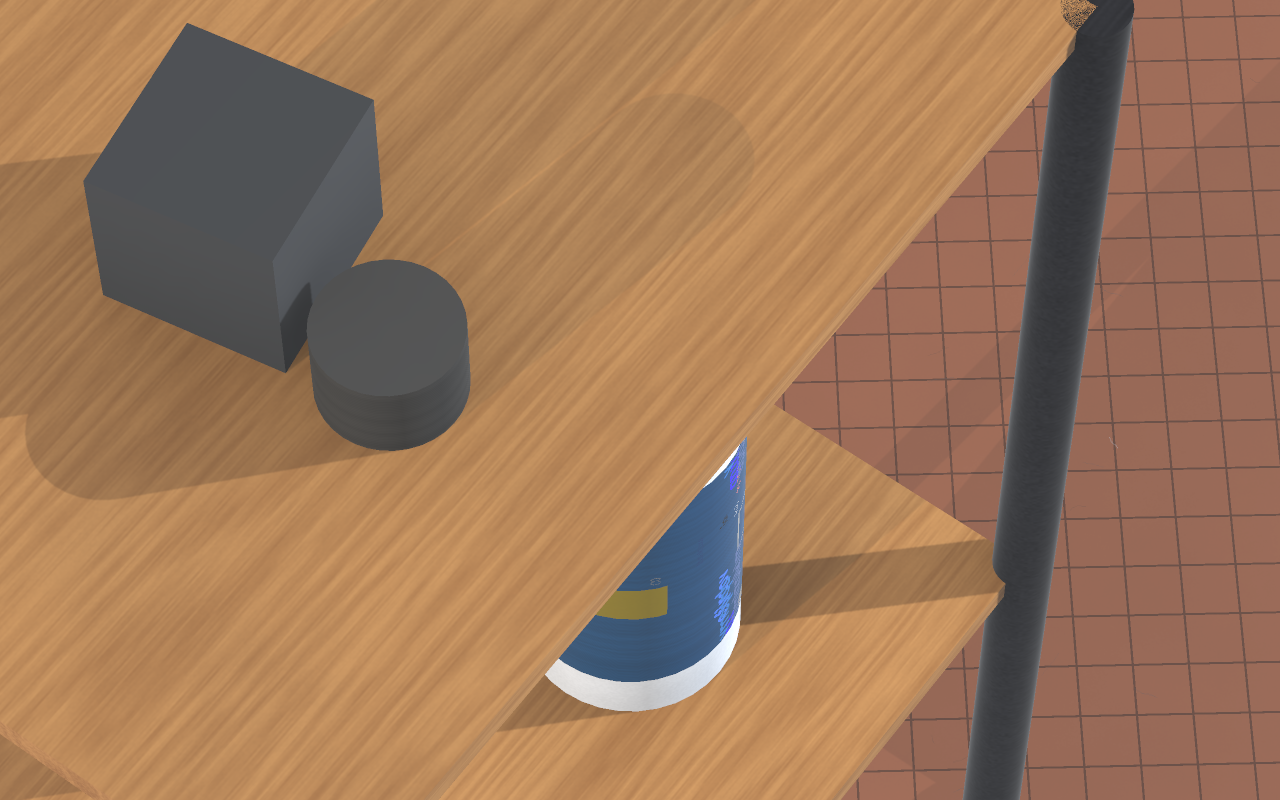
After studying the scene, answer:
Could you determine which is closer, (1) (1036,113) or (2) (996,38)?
(2) (996,38)

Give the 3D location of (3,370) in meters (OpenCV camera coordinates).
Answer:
(-0.121, -0.006, 0.958)

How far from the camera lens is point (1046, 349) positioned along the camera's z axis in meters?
1.101

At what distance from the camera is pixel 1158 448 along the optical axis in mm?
1750

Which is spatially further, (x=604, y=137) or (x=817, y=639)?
(x=817, y=639)

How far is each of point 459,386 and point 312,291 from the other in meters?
0.035

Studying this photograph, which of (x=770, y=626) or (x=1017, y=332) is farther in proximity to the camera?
(x=1017, y=332)

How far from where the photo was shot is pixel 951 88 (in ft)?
3.252

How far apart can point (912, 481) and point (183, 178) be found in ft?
2.734

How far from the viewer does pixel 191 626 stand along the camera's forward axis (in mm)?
930

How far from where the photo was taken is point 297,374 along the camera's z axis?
3.142ft

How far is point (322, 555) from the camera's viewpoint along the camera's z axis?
937 mm

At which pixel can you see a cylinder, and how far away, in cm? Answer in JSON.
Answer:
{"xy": [389, 354], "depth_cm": 93.6}

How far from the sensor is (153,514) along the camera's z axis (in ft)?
3.091

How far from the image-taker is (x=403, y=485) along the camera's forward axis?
94.5 centimetres

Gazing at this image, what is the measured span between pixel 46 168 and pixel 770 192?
0.465 ft

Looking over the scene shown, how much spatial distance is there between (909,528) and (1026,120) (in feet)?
2.090

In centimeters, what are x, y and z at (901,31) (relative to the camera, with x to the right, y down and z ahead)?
(5.2, -7.3, 99.8)
